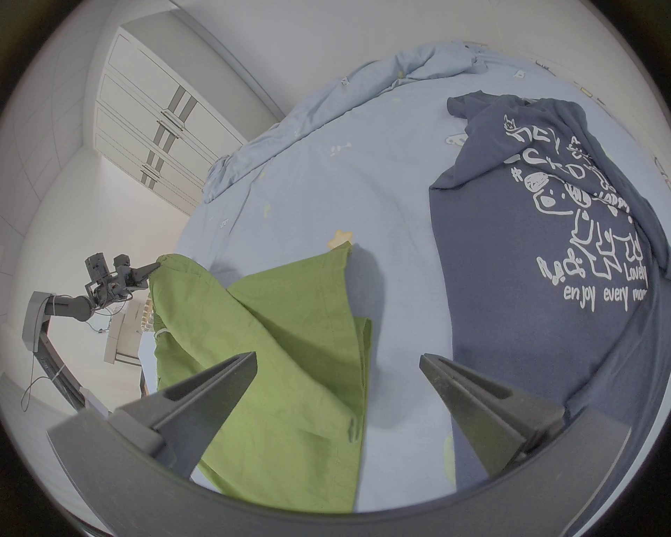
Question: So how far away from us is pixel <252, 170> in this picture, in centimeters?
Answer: 61.6 cm

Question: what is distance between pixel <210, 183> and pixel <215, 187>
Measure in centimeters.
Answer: 14.3 cm

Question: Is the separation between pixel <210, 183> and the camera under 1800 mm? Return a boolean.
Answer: true

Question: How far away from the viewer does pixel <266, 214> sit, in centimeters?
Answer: 34.9 cm

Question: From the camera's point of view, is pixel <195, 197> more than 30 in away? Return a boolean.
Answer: true

